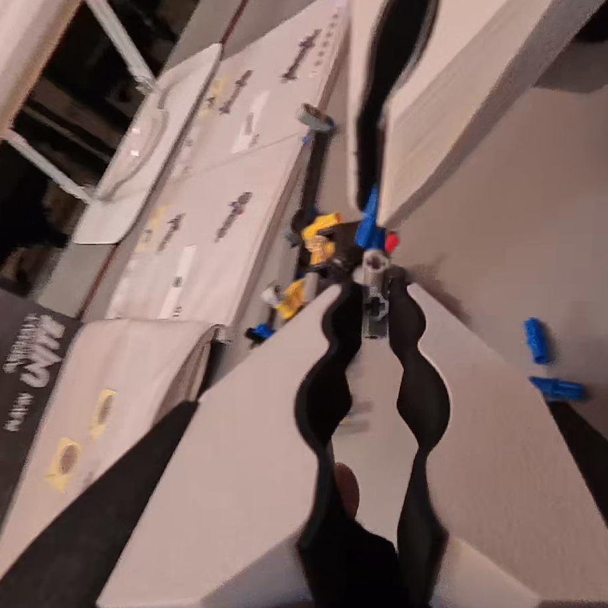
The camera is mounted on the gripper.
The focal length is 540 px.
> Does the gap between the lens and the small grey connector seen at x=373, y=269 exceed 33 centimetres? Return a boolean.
False
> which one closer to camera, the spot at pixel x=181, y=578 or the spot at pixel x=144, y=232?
The spot at pixel x=181, y=578
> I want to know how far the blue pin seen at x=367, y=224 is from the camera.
13.1 centimetres
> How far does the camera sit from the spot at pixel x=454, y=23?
10.4 centimetres
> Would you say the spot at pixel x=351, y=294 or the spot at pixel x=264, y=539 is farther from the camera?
The spot at pixel x=351, y=294
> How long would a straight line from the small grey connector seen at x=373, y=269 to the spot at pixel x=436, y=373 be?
4.4 centimetres
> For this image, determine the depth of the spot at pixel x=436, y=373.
9.9 centimetres
